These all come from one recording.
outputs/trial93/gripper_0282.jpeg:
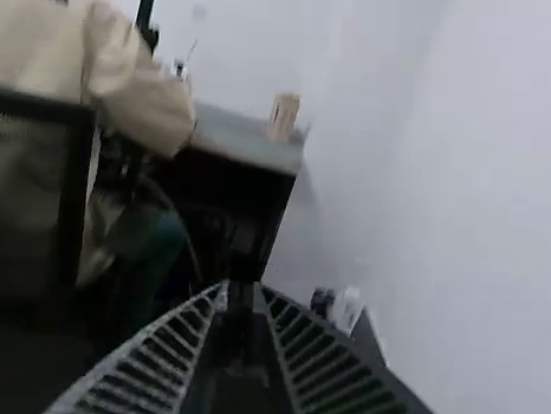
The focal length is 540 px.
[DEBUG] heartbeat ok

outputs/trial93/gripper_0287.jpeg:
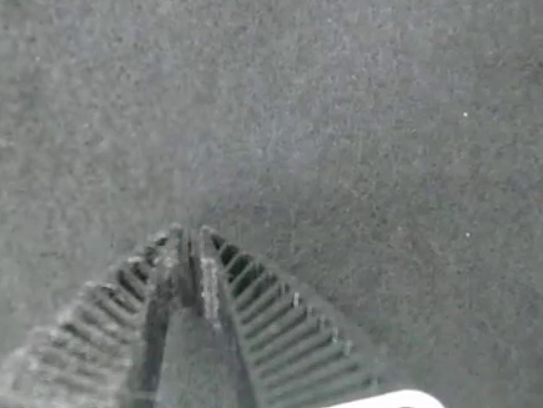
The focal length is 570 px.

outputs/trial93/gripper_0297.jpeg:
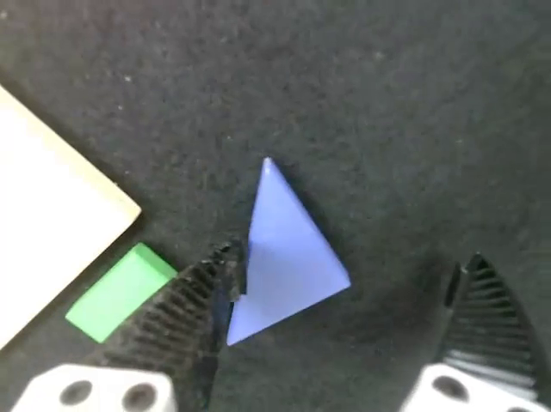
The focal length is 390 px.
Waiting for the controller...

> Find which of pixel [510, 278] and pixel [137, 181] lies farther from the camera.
pixel [510, 278]
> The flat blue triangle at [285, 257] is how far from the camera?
0.4 feet
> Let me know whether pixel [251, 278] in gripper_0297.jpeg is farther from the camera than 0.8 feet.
no
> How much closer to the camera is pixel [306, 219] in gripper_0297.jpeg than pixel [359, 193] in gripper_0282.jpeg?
4.5 feet
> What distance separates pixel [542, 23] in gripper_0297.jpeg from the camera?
0.3 feet
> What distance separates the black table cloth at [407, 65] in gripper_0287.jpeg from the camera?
0.4 feet
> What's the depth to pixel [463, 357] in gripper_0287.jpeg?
0.5 feet
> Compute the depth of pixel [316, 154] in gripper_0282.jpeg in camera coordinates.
5.4 feet
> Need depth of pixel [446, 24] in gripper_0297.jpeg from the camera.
0.3 feet
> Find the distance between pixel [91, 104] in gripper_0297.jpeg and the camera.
0.4 feet
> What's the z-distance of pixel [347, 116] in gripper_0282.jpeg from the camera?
5.1 feet
